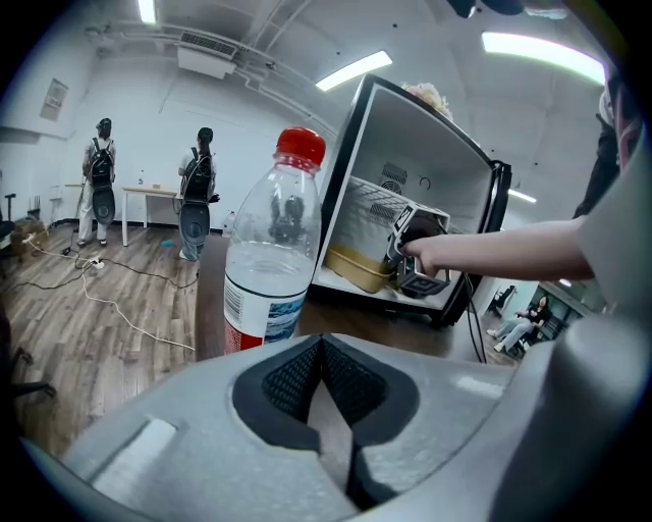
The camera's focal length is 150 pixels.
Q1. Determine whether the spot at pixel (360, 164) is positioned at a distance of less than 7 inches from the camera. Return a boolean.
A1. False

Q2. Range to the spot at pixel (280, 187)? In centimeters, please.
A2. 8.4 centimeters

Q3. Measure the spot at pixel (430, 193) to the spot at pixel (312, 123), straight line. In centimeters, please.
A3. 356.3 centimeters

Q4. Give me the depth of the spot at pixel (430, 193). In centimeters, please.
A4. 46.6 centimeters

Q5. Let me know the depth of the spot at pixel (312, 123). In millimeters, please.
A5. 2710 millimeters

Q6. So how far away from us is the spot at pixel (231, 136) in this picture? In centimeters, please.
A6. 212.6 centimeters

